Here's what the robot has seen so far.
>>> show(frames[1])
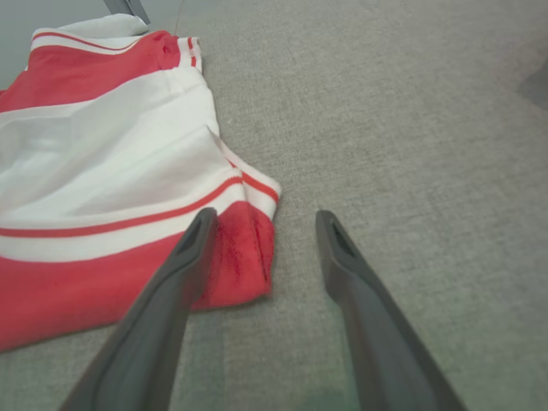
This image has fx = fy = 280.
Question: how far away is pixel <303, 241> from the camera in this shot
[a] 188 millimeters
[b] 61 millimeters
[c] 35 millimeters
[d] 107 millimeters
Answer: d

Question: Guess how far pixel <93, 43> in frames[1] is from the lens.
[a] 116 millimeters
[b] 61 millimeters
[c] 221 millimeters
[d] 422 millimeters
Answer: c

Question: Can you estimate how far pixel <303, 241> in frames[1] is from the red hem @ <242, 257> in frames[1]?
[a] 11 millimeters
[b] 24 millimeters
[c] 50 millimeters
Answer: b

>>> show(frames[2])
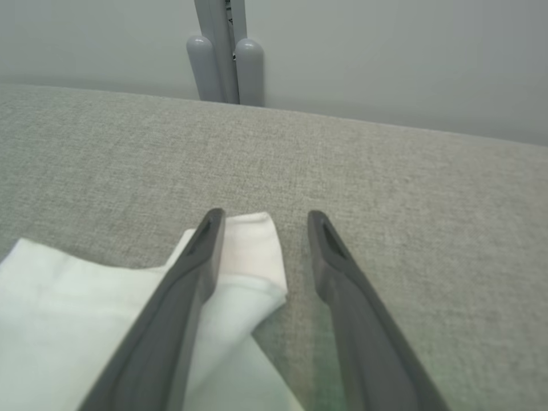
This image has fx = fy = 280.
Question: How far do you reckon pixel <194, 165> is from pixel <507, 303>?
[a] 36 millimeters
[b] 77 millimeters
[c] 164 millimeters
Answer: c

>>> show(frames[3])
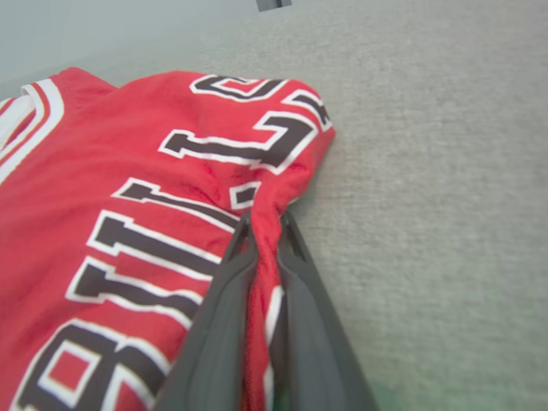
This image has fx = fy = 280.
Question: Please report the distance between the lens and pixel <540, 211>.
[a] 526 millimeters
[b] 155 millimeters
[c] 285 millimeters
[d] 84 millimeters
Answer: d

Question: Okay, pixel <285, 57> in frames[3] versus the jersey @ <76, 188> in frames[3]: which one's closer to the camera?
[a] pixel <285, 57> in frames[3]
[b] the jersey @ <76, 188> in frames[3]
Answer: b

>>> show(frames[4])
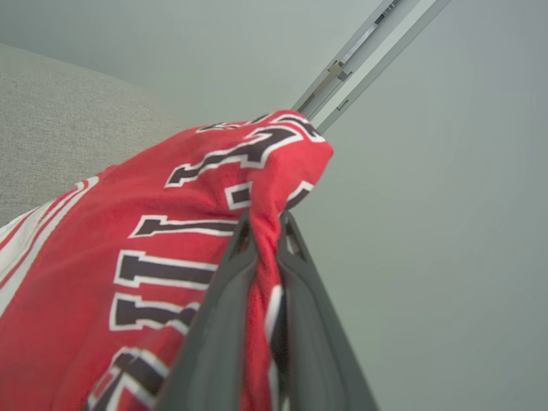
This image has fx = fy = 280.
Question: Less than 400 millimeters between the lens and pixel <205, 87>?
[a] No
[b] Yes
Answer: a

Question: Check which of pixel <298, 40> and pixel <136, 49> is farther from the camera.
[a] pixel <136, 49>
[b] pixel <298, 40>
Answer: b

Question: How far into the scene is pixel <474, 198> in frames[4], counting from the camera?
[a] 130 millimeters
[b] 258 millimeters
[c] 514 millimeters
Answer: c

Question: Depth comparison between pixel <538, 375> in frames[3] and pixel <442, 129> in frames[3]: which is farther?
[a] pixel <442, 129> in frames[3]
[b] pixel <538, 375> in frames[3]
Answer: a

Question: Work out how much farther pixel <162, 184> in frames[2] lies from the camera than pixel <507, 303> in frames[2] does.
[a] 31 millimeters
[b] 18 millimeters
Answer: a

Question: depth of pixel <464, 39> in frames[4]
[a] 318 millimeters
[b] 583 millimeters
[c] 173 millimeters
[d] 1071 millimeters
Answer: b

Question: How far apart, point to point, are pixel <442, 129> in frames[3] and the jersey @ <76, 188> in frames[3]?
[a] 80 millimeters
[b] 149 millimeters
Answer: b

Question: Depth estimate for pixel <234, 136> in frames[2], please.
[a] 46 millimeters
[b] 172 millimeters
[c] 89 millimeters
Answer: b

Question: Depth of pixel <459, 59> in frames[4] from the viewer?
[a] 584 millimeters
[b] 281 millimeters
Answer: a

